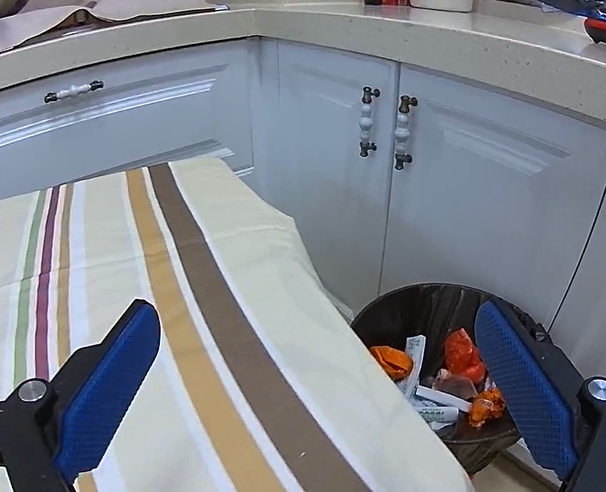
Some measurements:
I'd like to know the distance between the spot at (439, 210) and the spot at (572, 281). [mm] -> roughly 235 millimetres
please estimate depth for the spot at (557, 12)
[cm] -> roughly 70.8 centimetres
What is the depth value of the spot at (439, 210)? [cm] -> roughly 61.3 centimetres
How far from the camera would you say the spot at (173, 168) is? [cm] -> roughly 52.6 centimetres
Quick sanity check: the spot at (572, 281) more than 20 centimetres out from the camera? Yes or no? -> yes
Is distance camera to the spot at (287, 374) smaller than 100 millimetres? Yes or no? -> no
